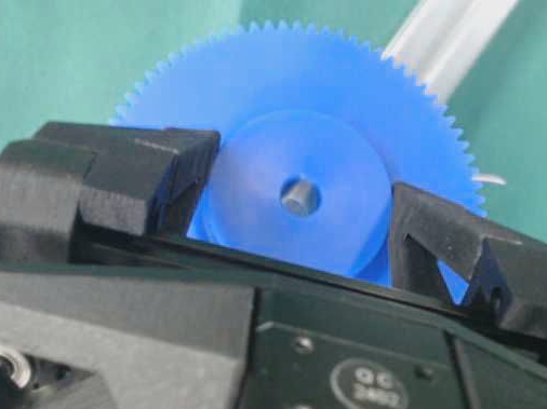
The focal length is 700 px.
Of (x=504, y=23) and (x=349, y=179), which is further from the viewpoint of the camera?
(x=504, y=23)

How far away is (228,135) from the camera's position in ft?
0.593

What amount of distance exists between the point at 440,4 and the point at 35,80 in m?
0.148

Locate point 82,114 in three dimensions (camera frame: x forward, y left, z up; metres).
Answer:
(0.262, 0.070, 0.033)

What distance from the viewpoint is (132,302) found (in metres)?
0.094

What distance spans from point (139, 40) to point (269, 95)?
0.322 ft

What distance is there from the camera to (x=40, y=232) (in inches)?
4.60

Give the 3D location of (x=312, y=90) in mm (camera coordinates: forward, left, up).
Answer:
(178, -10, 29)

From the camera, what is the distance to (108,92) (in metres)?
0.261

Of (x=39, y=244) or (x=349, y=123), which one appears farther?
(x=349, y=123)

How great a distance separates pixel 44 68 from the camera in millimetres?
261

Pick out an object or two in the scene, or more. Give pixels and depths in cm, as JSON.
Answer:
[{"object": "shaft", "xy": [297, 194], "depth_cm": 17.9}]

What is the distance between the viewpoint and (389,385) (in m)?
0.085

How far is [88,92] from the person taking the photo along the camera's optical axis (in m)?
0.261

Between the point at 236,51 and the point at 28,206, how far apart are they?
7.8 cm

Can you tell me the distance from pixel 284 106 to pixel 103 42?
0.108 metres

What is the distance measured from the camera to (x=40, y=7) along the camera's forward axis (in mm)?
259

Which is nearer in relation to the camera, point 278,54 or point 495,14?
point 278,54
